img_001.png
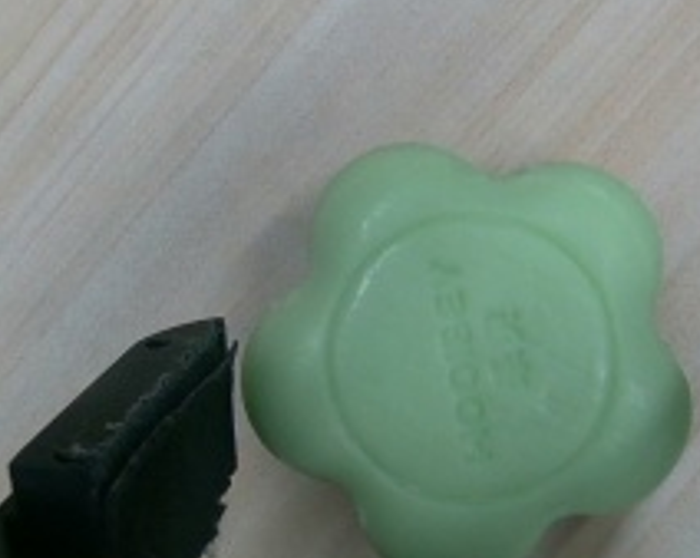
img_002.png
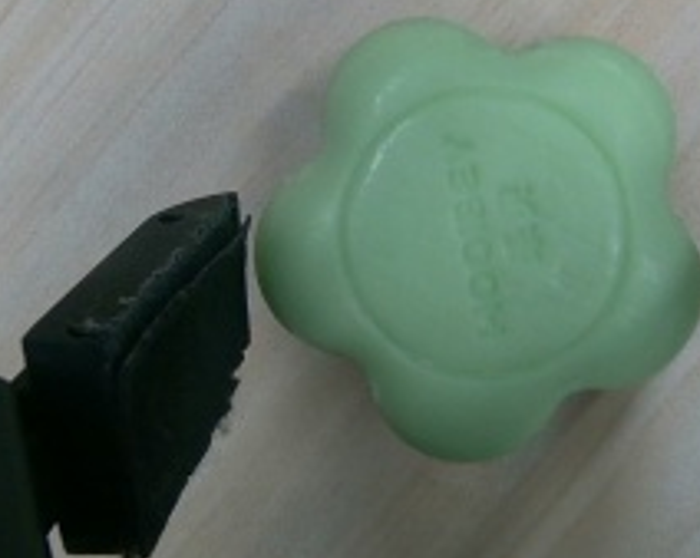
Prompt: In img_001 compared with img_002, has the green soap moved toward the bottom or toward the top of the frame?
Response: toward the bottom

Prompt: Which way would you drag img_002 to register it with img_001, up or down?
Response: down

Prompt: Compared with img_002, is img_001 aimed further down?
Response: no

